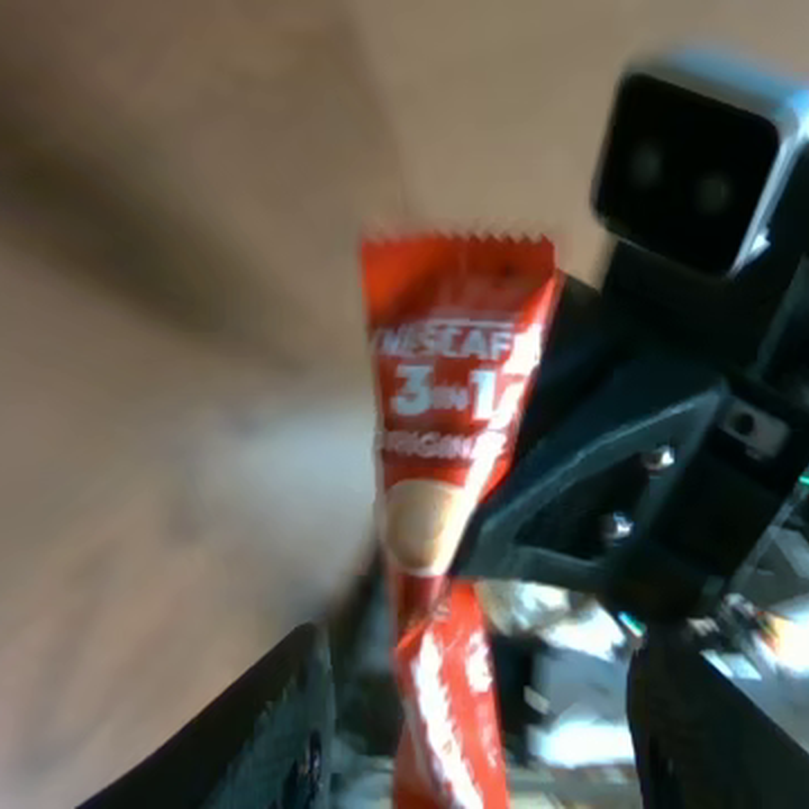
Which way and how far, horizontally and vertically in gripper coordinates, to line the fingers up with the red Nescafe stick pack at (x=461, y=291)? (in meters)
0.001m left / 0.038m up
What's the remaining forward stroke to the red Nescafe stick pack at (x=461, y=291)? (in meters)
about 0.040m
